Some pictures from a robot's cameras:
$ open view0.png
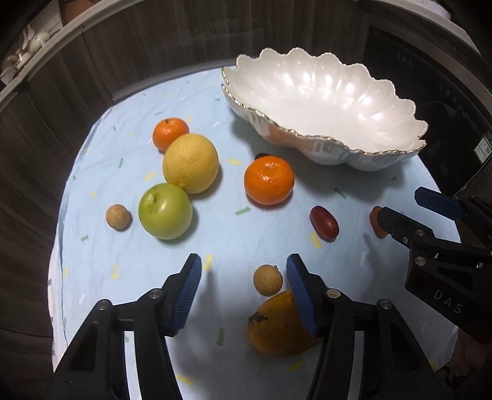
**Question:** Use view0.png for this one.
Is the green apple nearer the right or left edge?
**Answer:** left

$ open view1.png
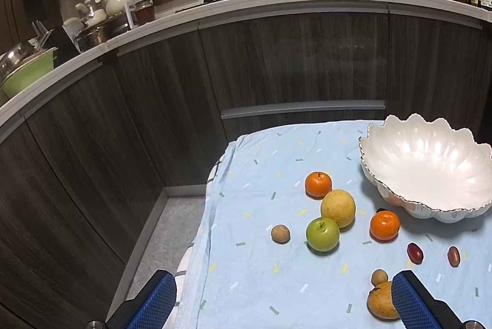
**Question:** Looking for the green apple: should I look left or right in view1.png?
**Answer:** right

